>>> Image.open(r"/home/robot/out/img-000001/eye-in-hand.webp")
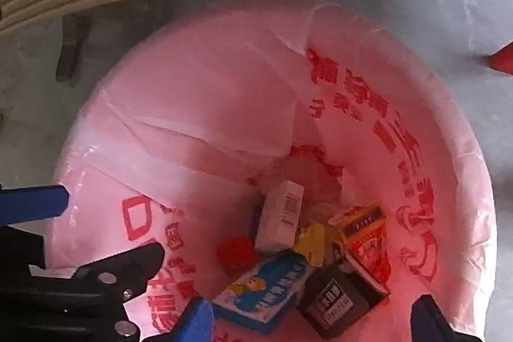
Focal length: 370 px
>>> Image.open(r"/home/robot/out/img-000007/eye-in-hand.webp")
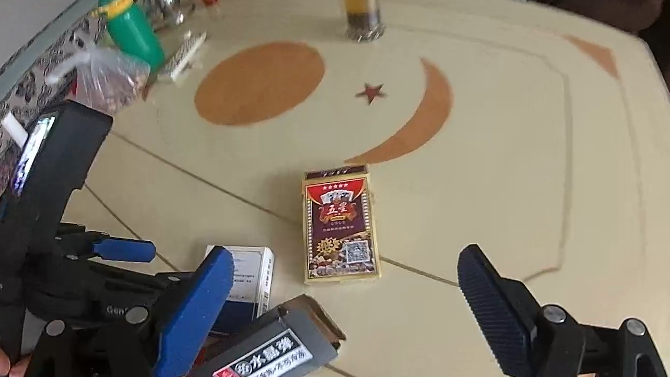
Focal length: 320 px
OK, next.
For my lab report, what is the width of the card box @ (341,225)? 5.5 centimeters
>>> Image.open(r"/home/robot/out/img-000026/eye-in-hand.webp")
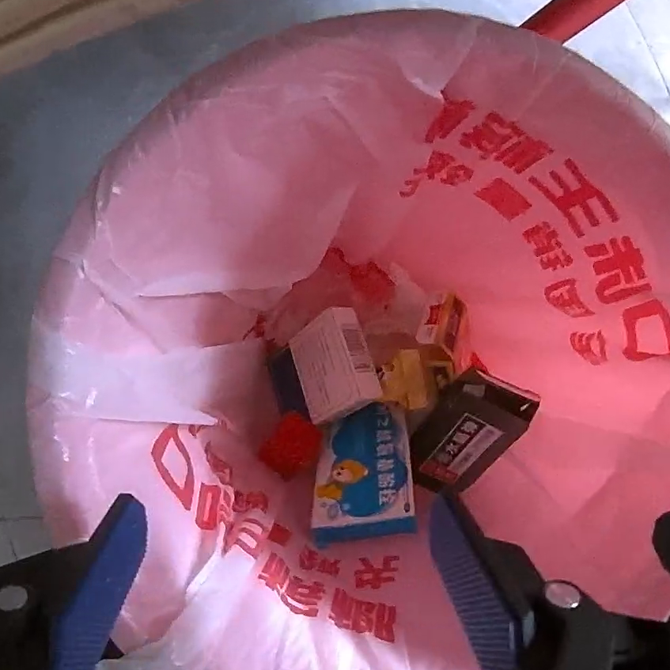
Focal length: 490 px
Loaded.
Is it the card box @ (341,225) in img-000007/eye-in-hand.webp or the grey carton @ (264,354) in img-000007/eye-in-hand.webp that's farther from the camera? The card box
